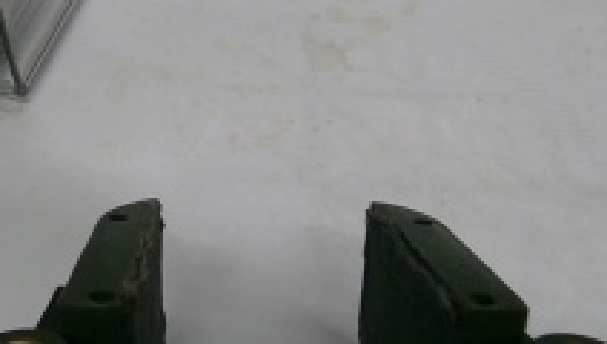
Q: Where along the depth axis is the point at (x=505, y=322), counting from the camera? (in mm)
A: 71 millimetres
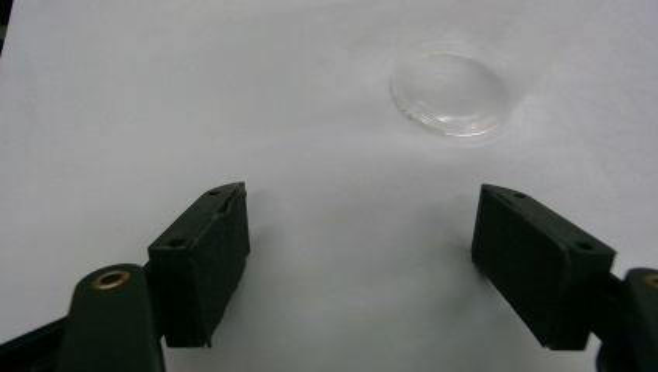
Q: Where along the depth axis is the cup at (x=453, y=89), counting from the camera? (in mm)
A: 140 millimetres
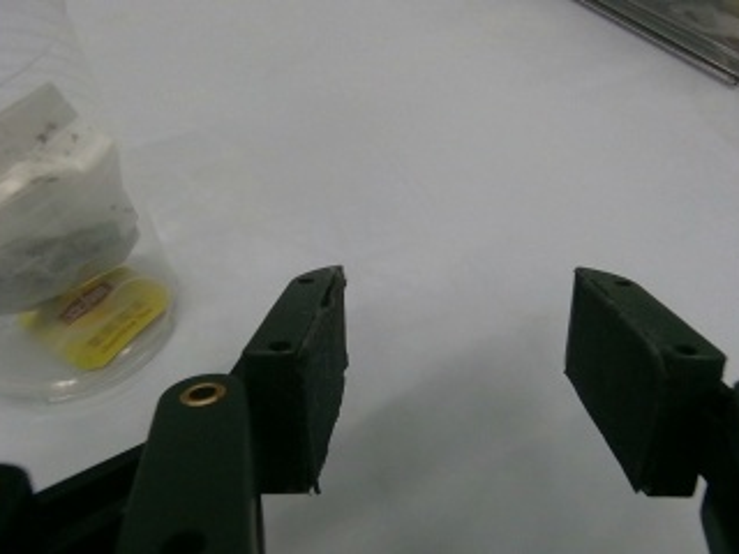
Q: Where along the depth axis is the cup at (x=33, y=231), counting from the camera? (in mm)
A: 101 millimetres
